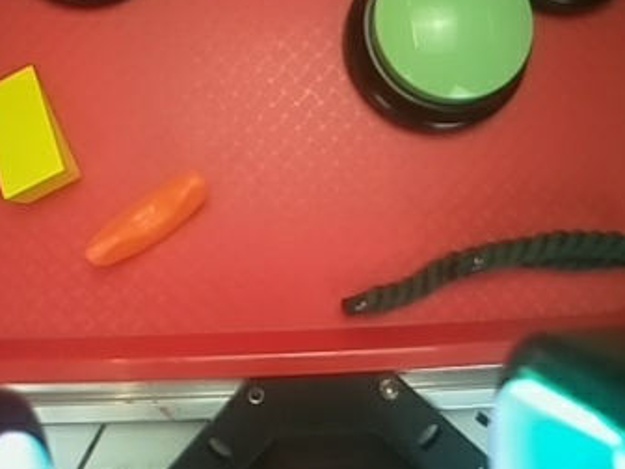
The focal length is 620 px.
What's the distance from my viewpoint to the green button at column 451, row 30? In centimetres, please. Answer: 26.5 cm.
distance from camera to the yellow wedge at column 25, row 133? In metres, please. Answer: 0.273 m.
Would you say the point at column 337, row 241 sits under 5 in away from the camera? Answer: No.
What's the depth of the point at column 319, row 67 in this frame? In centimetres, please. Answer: 29.5 cm.
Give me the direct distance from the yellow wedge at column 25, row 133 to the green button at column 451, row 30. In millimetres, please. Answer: 198 mm.
